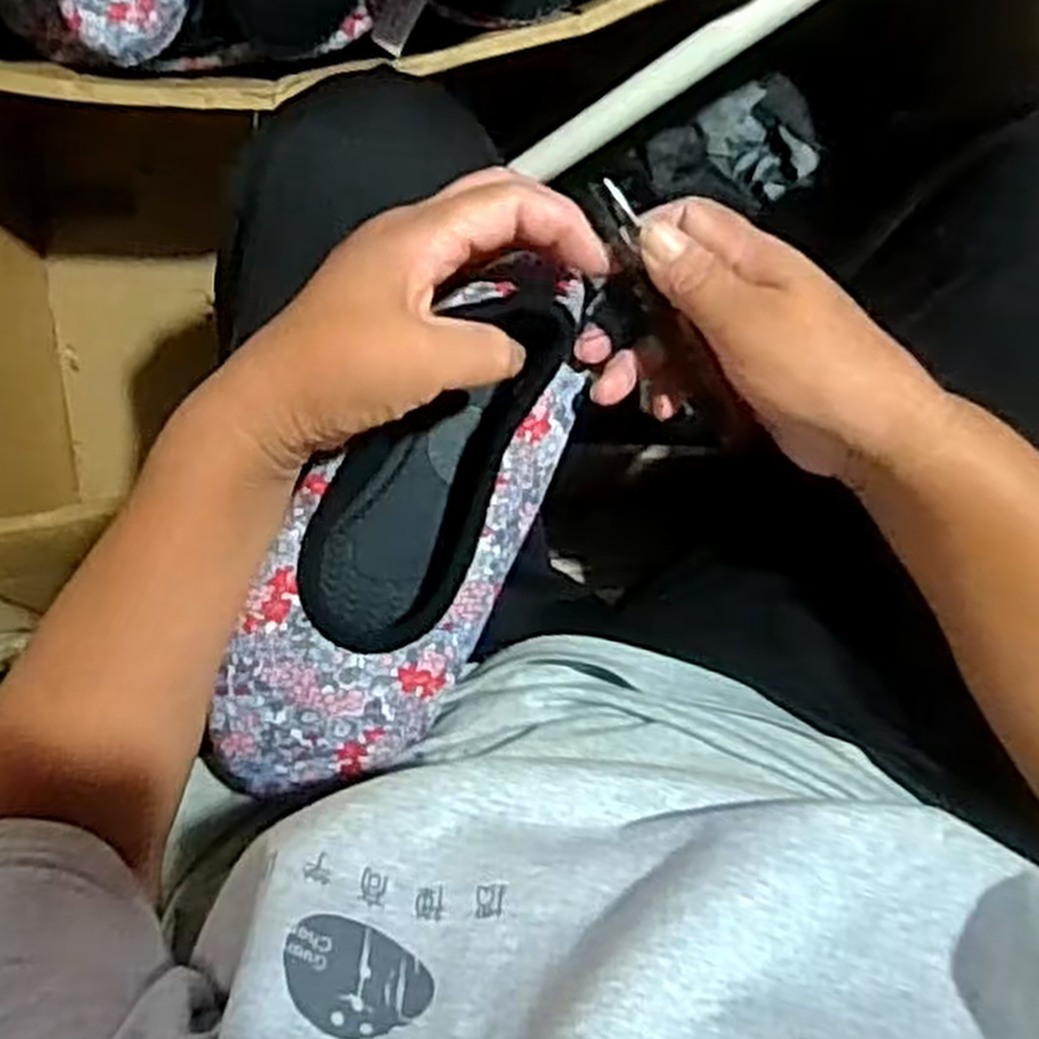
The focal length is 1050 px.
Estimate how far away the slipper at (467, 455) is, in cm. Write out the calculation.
Opposite edges: (528, 258), (281, 796)
Real size across the line of sight ≈ 24.1 cm
Size in pixels = √((528 - 281)² + (796 - 258)²) = 592 px
Distance from the camera = focal length × real size / size in pixels = 1050 × 24.1 / 592 = 42.7 cm
